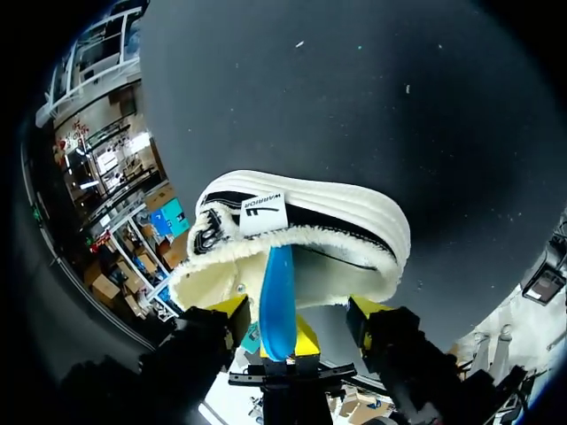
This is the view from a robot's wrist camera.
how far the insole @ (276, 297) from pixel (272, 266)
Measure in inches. 0.8 in.
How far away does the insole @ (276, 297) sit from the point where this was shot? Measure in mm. 94 mm.
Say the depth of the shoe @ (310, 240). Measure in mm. 104 mm.
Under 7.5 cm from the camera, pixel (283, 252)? Nope.
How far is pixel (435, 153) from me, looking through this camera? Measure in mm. 79 mm.
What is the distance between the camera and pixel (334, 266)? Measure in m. 0.143 m.
